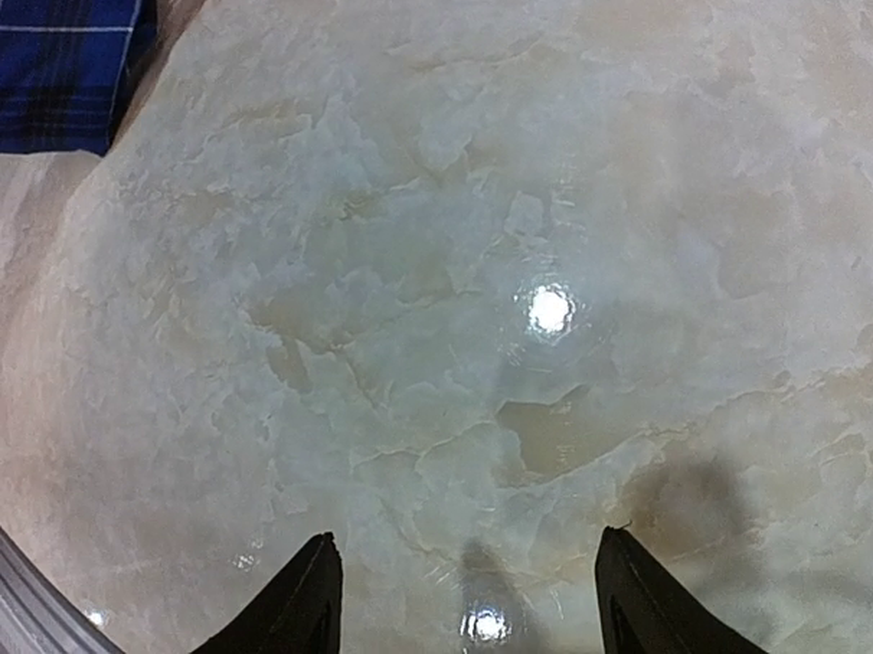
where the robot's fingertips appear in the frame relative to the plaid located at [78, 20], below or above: Below.
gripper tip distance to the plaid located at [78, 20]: 15.7 in.
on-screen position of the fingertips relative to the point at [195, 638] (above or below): Above.
